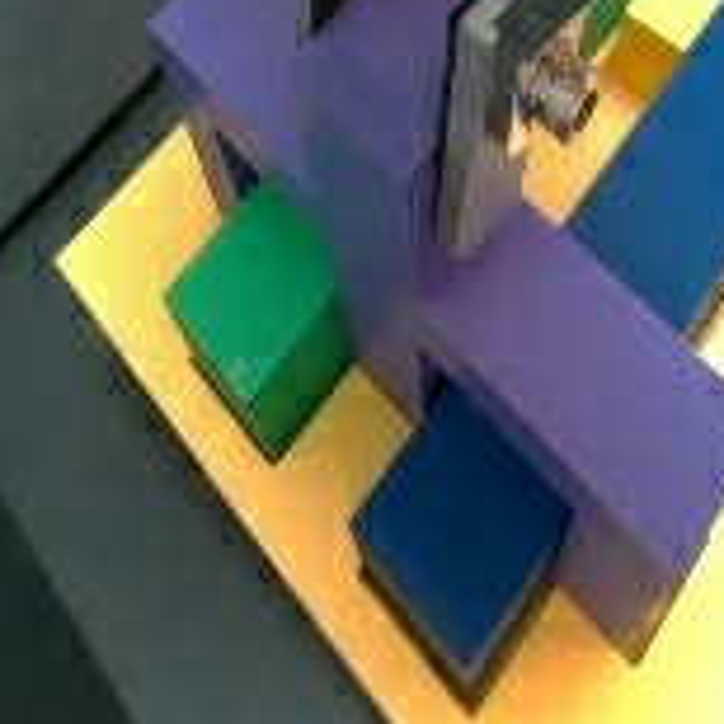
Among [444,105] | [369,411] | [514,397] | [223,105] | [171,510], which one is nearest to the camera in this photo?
[444,105]

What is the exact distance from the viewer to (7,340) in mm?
304

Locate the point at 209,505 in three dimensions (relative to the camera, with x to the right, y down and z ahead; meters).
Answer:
(-0.055, 0.038, 0.268)

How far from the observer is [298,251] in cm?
19.7

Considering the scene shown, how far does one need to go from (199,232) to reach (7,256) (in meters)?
0.127

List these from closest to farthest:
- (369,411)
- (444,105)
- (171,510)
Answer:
(444,105) < (369,411) < (171,510)

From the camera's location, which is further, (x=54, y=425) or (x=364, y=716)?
(x=54, y=425)

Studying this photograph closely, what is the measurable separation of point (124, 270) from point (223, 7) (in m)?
0.077

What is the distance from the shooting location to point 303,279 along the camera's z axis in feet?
0.637

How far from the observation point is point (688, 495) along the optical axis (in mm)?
146

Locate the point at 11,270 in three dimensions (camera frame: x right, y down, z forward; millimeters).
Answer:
(-153, -30, 317)

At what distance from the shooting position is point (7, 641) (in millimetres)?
227

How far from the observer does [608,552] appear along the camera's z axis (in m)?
0.159

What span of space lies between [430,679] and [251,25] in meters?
0.137

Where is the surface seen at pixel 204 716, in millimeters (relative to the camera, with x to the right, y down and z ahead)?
(-51, 85, 243)

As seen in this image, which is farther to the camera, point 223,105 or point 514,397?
point 223,105

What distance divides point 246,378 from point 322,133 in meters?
0.056

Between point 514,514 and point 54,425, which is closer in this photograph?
point 514,514

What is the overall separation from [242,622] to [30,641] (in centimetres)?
6.6

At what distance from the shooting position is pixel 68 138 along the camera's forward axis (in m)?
0.323

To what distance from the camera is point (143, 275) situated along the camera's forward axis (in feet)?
0.791

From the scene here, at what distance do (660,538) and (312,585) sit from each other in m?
0.091

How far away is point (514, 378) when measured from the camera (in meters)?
0.158
